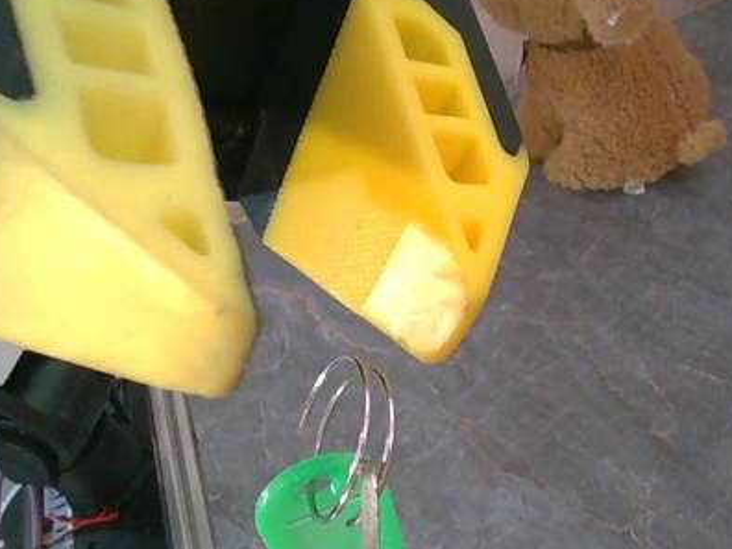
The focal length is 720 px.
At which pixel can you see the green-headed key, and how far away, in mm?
(317, 524), 112 mm

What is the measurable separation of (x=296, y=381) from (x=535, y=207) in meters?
0.247

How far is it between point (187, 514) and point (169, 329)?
0.459 m

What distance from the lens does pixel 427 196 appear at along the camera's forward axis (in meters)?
0.112

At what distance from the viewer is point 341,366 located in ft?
1.825

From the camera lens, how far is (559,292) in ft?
1.773

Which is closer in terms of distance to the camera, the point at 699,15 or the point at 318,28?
the point at 318,28

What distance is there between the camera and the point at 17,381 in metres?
0.428

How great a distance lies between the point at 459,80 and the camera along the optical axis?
0.127 meters

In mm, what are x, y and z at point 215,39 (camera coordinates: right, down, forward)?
(-29, -45, 143)

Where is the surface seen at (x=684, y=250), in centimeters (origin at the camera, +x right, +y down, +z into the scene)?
(23.6, -1.8, 53.2)

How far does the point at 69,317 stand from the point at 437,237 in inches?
2.10

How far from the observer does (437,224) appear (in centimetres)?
11.1

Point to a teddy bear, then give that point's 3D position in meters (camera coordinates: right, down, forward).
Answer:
[603,65], at (0.175, -0.153, 0.543)

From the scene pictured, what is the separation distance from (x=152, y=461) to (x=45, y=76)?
49.5cm

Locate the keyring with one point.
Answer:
(350, 413)

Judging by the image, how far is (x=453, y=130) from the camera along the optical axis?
12.0 cm

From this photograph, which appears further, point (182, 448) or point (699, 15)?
point (699, 15)

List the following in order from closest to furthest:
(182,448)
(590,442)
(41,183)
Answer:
(41,183), (590,442), (182,448)

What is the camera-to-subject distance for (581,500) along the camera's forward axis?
42.3 cm
